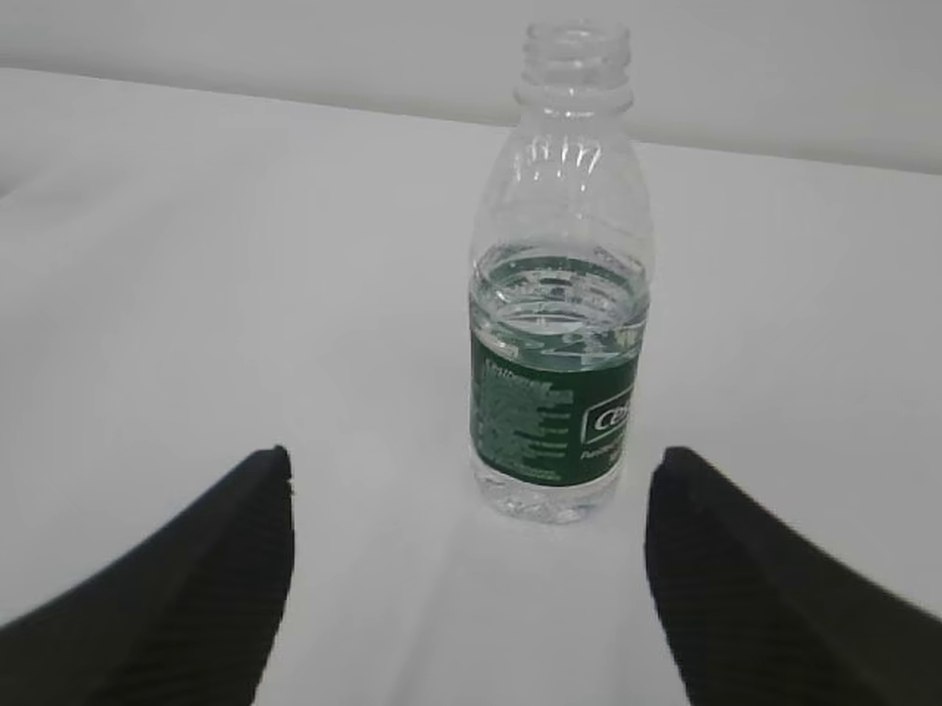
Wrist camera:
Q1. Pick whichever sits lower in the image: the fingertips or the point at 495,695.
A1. the point at 495,695

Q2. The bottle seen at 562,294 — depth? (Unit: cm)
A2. 23.1

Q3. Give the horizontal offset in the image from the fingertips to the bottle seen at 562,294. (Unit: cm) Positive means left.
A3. -3.3

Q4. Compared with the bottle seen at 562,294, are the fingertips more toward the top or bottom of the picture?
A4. bottom

